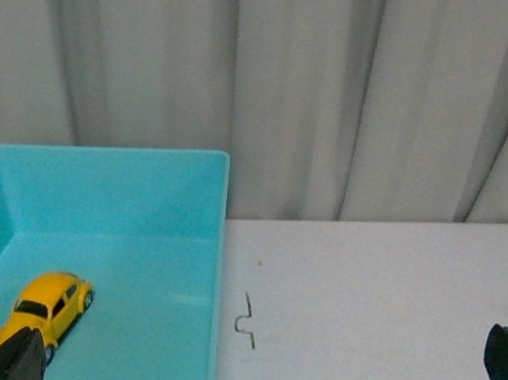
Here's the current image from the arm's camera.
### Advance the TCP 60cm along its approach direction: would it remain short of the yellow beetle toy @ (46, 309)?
No.

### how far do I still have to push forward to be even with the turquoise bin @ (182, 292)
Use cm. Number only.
32.5

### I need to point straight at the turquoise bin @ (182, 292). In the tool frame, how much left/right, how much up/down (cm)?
left: 3.1, then down: 24.4

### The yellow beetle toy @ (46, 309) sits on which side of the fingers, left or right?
left

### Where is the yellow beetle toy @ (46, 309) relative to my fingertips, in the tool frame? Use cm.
left: 13.1, then down: 20.0, then forward: 24.8

